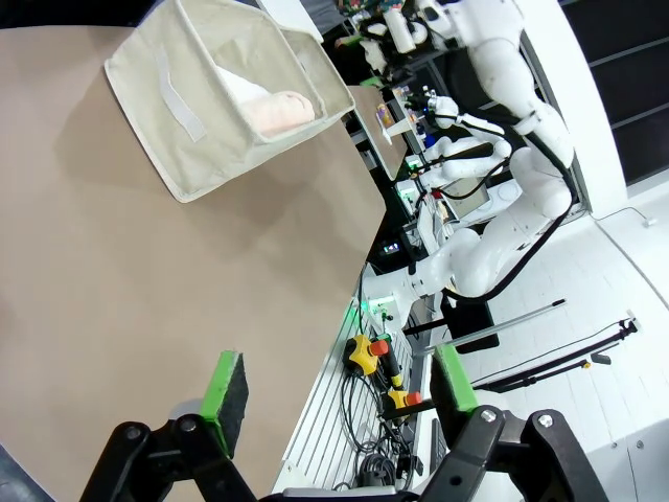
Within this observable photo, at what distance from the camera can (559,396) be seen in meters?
2.220

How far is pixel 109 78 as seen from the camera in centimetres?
36.8

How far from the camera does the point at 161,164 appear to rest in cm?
40.3

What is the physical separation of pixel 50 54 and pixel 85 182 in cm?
16.9

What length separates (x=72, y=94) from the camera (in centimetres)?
31.5

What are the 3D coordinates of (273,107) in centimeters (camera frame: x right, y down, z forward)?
(-8.2, -20.1, 48.0)

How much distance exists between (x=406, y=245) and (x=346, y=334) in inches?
61.84

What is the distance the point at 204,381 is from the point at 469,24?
67.6 centimetres

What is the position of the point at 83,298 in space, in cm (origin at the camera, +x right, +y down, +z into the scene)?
(-21.4, 3.5, 27.3)

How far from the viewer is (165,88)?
0.359 meters

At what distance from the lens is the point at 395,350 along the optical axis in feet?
4.034

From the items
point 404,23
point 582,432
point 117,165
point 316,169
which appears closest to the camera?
point 117,165

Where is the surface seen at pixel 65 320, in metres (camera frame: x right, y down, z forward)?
(-0.217, 0.051, 0.250)

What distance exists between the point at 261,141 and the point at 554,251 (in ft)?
13.576

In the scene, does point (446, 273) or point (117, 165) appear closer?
point (117, 165)

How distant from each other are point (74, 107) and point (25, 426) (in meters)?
0.314

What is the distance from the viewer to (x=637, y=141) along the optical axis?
10.882 feet

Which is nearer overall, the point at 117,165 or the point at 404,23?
the point at 117,165

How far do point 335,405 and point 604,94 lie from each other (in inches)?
177.63

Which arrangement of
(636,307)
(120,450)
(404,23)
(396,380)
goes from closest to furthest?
(120,450) < (404,23) < (396,380) < (636,307)

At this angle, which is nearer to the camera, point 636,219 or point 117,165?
point 117,165

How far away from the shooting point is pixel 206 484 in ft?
0.247

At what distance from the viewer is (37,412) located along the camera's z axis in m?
0.198
